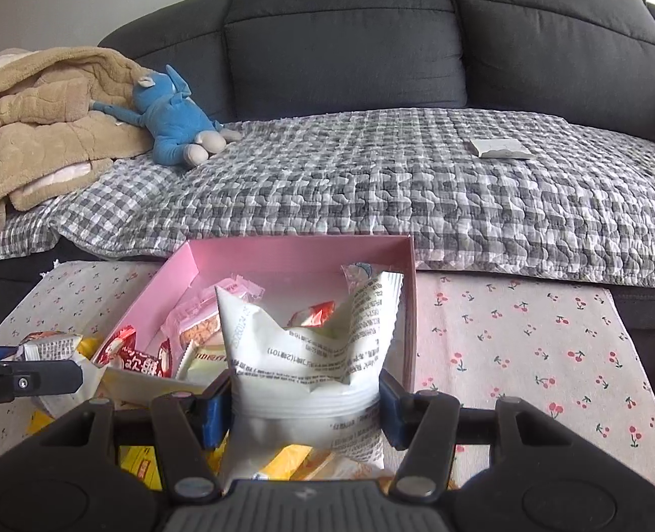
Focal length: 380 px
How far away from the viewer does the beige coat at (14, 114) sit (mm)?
625 mm from the camera.
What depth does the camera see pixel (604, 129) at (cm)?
The depth is 66.7 cm.
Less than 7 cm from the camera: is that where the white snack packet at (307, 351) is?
No.
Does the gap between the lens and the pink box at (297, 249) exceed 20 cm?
Yes.
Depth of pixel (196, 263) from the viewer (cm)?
Pixel (196, 263) sits about 42.9 cm away.
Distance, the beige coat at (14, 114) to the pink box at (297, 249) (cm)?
Around 84.6 cm.
